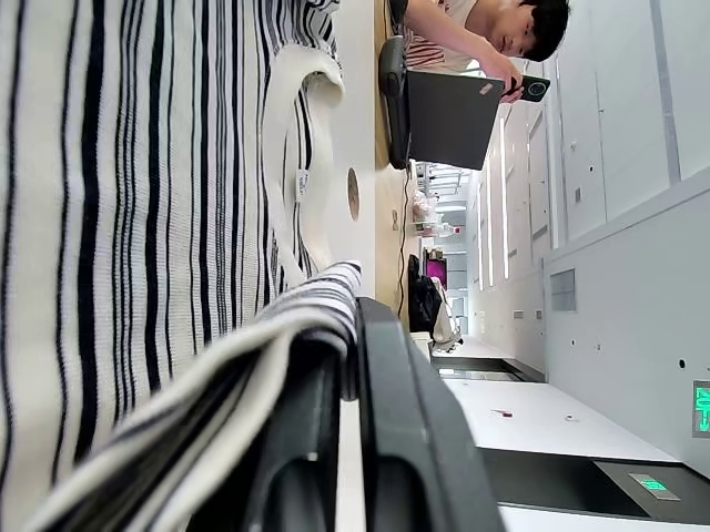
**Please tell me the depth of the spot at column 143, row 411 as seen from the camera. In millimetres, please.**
77

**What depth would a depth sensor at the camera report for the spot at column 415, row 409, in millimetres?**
61

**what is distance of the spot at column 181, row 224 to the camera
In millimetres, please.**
110

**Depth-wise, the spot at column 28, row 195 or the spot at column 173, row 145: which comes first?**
spot at column 28, row 195

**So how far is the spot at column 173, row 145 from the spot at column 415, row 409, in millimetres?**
105

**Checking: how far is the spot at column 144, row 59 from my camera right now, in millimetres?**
95

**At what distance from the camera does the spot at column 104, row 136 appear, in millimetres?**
86

